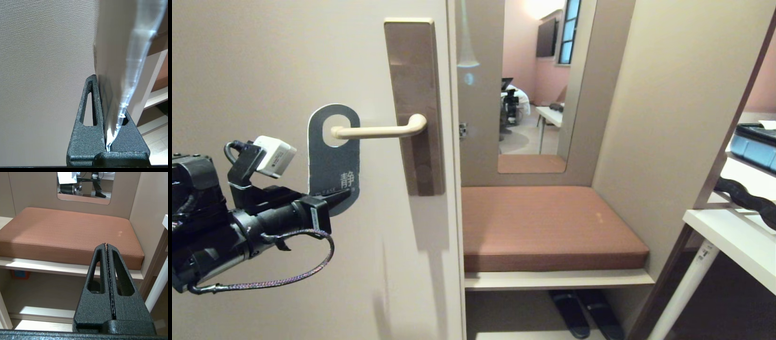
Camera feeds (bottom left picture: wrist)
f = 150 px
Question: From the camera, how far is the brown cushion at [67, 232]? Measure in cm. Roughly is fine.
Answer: 75 cm

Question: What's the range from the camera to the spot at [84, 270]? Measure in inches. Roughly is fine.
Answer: 26 in

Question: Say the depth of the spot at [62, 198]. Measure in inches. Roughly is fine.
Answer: 38 in

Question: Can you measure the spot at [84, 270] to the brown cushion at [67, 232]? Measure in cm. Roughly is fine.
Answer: 22 cm

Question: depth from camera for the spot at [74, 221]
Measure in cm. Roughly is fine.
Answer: 87 cm

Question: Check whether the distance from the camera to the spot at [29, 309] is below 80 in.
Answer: Yep

